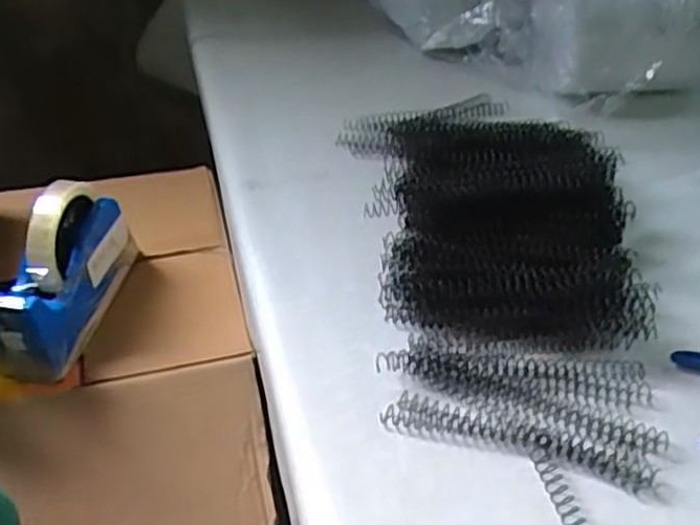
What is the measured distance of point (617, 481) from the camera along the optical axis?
1.326 ft

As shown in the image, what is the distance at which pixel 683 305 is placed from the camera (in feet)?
1.64

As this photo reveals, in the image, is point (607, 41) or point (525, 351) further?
point (607, 41)

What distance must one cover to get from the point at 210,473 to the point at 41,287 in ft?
0.68

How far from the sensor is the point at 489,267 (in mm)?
477

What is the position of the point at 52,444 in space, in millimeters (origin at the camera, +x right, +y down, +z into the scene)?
(-234, 143, 556)

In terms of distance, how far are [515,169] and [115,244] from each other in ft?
1.21

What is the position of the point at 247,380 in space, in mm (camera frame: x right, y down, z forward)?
(-88, 101, 602)

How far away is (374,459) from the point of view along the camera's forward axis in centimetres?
40.4

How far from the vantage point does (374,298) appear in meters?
0.50

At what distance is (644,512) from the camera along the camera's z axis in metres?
0.39

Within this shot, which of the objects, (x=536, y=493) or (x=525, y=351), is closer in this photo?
(x=536, y=493)

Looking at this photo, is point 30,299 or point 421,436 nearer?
point 421,436

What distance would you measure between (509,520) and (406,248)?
0.19 metres

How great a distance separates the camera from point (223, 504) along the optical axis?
22.63 inches

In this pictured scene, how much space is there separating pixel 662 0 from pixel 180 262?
1.740 ft

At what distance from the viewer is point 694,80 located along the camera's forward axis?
73.2 cm

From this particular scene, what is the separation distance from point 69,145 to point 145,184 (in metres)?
0.52

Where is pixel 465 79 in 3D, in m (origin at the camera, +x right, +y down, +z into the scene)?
(0.135, -0.213, 0.795)

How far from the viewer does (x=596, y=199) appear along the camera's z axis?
0.51 metres

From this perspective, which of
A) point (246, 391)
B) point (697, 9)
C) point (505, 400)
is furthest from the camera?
point (697, 9)

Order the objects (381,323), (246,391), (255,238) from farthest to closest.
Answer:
(246,391) → (255,238) → (381,323)

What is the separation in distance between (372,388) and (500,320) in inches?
3.96
